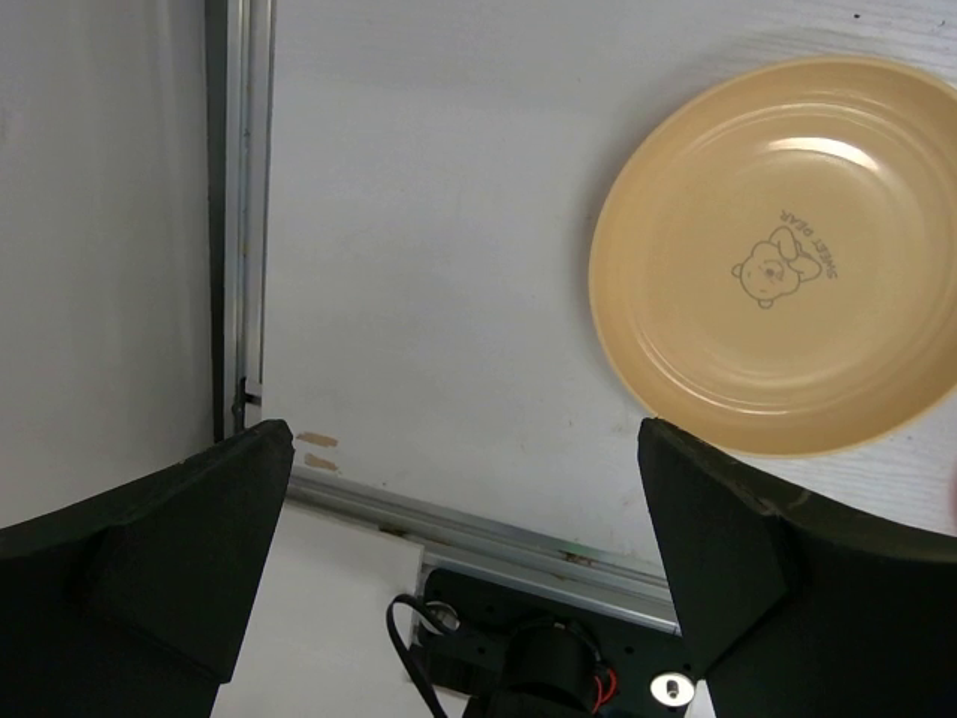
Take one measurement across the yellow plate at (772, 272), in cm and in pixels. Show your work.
True size ≈ 19.8 cm
Opposite edges: (773, 66), (773, 453)
Size in pixels = 453 − 66 = 387 px
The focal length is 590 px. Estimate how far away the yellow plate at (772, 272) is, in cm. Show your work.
Depth = focal length × true size ÷ size in pixels = 590 × 19.8 ÷ 387 = 30.2 cm
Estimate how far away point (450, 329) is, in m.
0.366
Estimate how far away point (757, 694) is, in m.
0.087
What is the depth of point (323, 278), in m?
0.375
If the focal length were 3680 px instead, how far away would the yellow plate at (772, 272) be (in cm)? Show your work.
Depth = focal length × true size ÷ size in pixels = 3680 × 19.8 ÷ 387 = 188.3 cm
